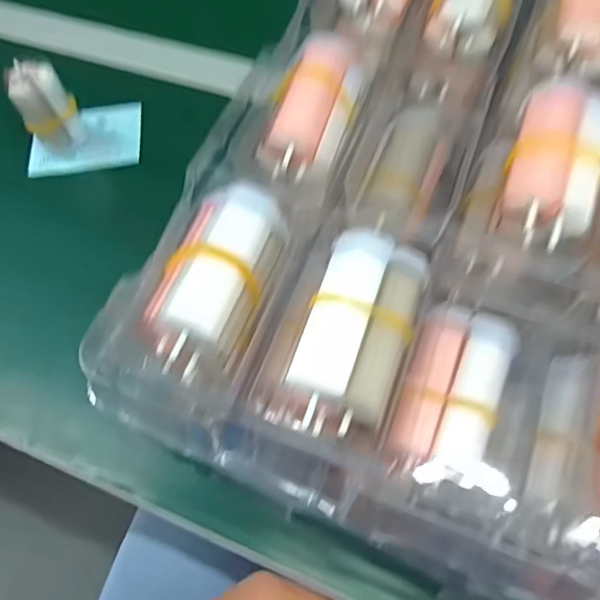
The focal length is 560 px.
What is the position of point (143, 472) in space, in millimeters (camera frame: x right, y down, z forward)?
(-89, 97, 322)

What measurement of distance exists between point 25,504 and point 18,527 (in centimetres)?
4.5

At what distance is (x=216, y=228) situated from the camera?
0.210 m

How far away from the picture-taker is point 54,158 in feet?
1.369

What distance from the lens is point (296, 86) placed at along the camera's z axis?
9.54 inches

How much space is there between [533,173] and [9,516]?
115.5cm

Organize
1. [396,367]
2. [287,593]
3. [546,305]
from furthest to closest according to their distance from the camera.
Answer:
[546,305]
[396,367]
[287,593]

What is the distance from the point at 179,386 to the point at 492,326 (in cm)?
12.4

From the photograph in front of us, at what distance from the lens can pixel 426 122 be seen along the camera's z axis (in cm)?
27.7

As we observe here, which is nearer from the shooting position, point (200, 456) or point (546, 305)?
point (200, 456)

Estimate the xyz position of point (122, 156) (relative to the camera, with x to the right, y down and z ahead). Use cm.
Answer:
(-13.5, -10.9, 41.5)

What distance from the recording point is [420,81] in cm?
30.9

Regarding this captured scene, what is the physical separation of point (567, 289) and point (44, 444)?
28.4 centimetres

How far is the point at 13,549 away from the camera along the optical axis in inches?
42.34

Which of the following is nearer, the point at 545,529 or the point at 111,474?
the point at 545,529

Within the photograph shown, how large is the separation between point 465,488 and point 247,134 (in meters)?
0.167

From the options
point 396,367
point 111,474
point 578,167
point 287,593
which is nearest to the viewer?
point 287,593

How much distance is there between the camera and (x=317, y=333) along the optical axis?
0.192m

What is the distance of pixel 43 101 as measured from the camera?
0.375 meters

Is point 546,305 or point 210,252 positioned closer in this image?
point 210,252

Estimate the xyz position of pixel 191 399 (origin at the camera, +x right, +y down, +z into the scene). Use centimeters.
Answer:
(-4.0, 3.7, 21.0)

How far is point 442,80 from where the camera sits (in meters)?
0.301

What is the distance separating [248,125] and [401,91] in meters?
0.112
